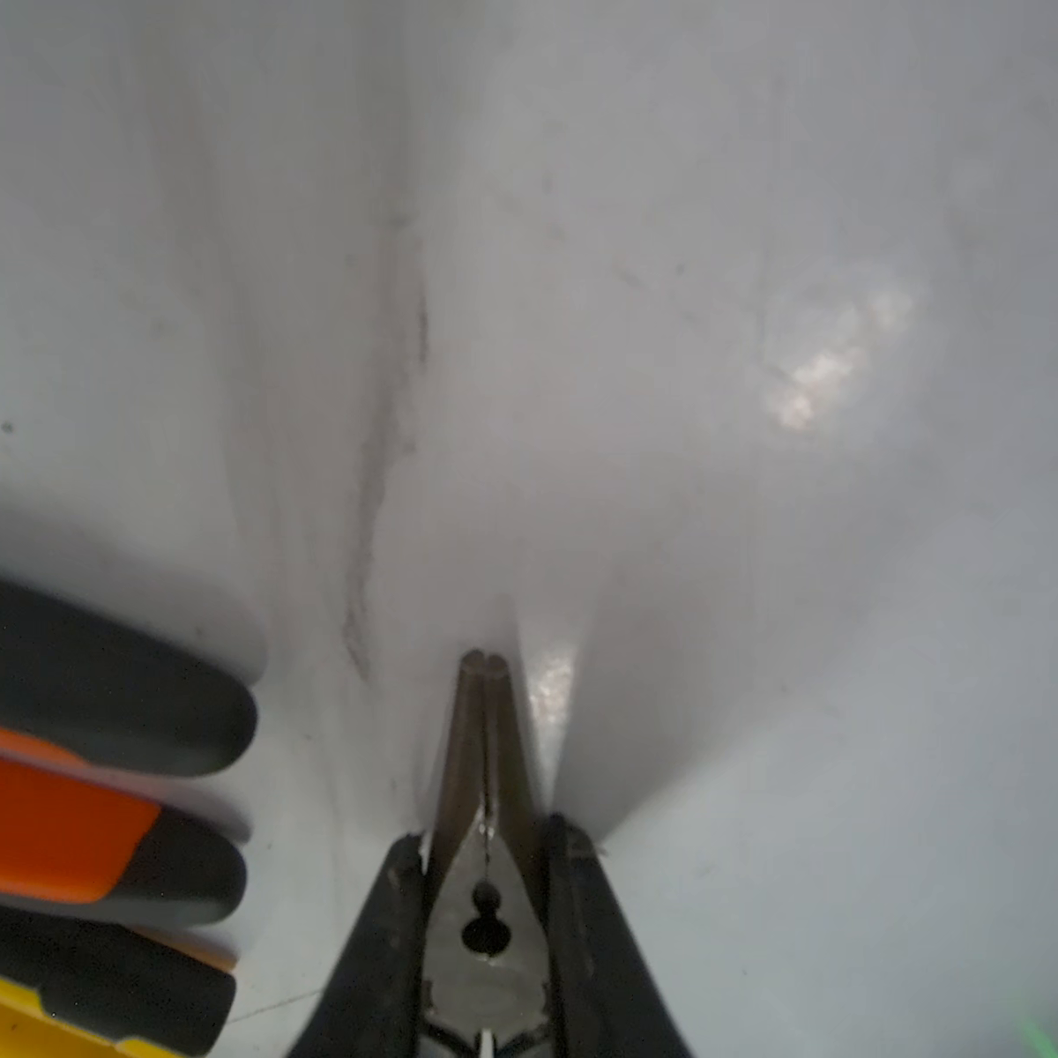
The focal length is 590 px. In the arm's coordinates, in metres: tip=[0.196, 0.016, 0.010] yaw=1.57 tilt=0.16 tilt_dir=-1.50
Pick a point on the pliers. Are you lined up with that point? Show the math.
Pliers: at (474, 878)
Spot straight below the gripper: (492, 867)
Gap right in the picture ≈ 0.000 m
Gap up in the picture ≈ 0.016 m
Picture right, in the arm's axes = (cos(yaw), sin(yaw)) = (cos(1.57), sin(1.57)) = (0.001, 1.000)
Picture up, in the arm's axes = (-sin(yaw), cos(yaw)) = (-1.000, 0.001)
Move = gap right * picture right + gap up * picture up = 0.000 * (0.001, 1.000) + 0.016 * (-1.000, 0.001) = (-0.016, 0.000) m
New position = tip + move = (0.196, 0.016) + (-0.016, 0.000) = (0.180, 0.016) m
Length of the move = sqrt((-0.016)^2 + 0.000^2) = 0.016 m
Lined up (within 0.02 m)? 0.016 < 0.02, so yes
